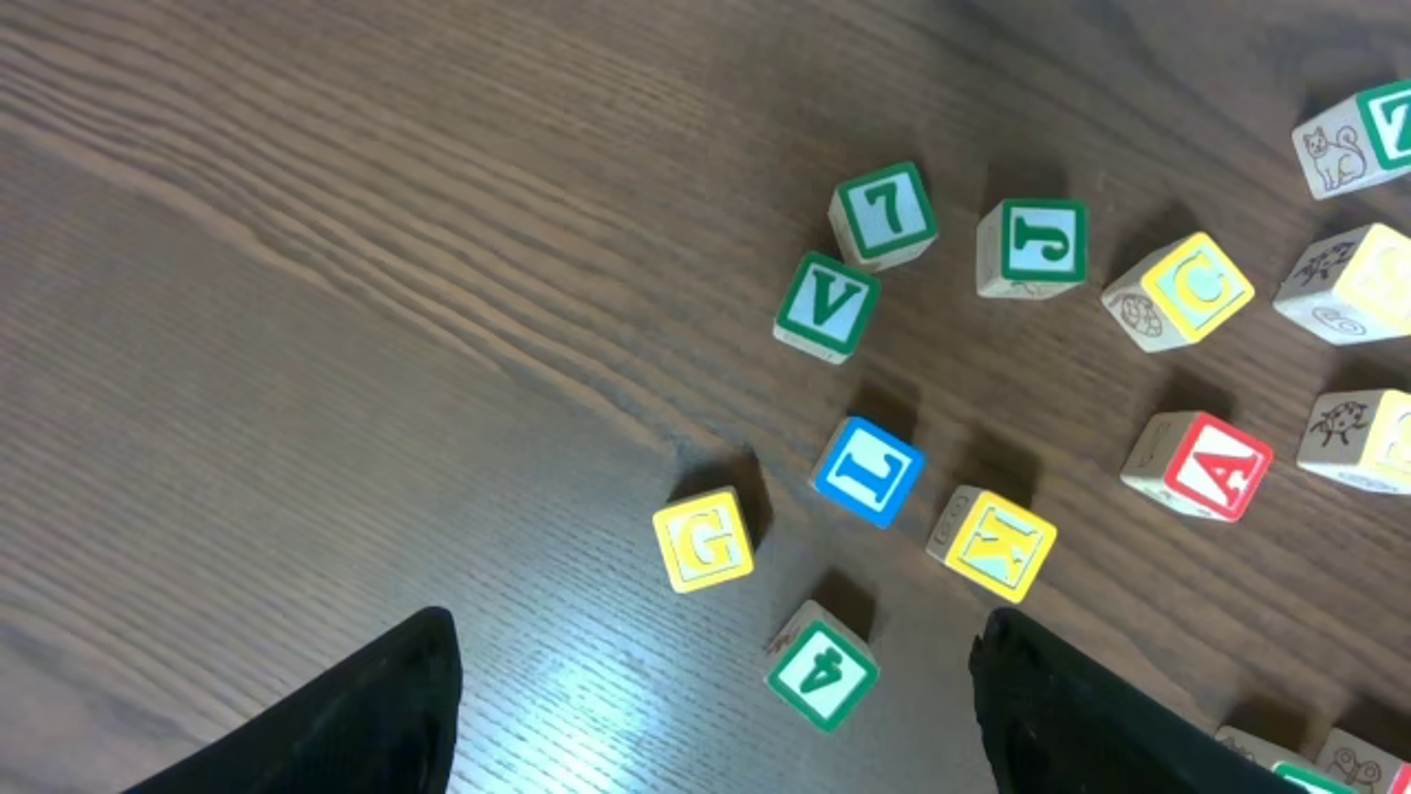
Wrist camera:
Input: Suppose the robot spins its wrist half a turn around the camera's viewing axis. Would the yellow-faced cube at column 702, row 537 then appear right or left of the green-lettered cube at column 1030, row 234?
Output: right
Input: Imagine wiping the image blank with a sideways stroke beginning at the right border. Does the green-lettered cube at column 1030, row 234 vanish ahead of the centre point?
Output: yes
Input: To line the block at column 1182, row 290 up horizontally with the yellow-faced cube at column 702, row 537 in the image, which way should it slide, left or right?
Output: left
